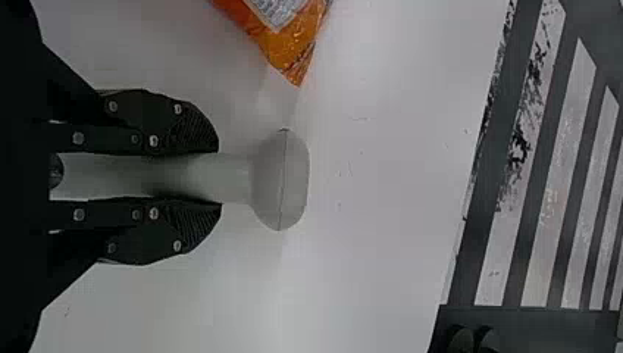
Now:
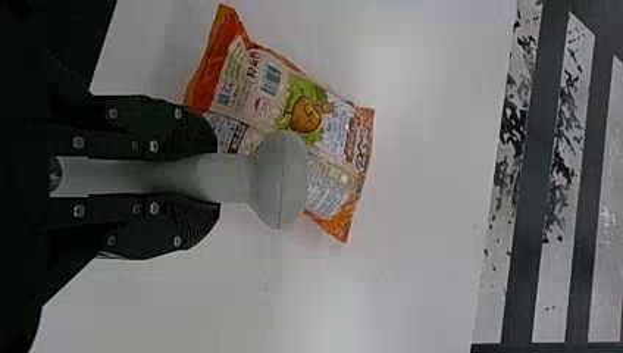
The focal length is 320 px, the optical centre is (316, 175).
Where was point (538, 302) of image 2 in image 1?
[484, 266]
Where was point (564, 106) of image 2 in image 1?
[531, 80]
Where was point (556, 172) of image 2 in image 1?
[515, 144]
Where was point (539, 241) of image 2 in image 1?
[493, 210]
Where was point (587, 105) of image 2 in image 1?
[549, 82]
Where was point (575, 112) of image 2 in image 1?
[539, 87]
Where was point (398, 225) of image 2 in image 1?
[378, 101]
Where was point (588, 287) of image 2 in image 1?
[527, 256]
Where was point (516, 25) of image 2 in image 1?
out of view
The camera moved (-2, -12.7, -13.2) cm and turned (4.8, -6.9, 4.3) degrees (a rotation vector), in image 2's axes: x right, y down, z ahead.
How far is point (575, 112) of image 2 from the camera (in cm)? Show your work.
In image 1: (539, 87)
Lens distortion: small
With the camera's turn undone = (539, 87) rotated by (-4.8, 6.9, -4.3) degrees = (589, 89)
Shift in y = 89 − 112 = -23 px
Pixels from centre = 89 − 175 = -86 px
Depth = (focal length × move down − pixels from centre × move ahead) / shift = (320 × (-12.7) − (-86) × (-13.2)) / (-23) = (-4064 − 1135.2) / (-23) = -5199.2 / (-23) = 226.1 cm
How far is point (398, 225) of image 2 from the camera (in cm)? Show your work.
In image 1: (378, 101)
Lens distortion: small
With the camera's turn undone = (378, 101) rotated by (-4.8, 6.9, -4.3) degrees = (413, 121)
Shift in y = 121 − 225 = -104 px
Pixels from centre = 121 − 175 = -54 px
Depth = (focal length × move down − pixels from centre × move ahead) / shift = (320 × (-12.7) − (-54) × (-13.2)) / (-104) = (-4064 − 712.8) / (-104) = -4776.8 / (-104) = 45.9 cm
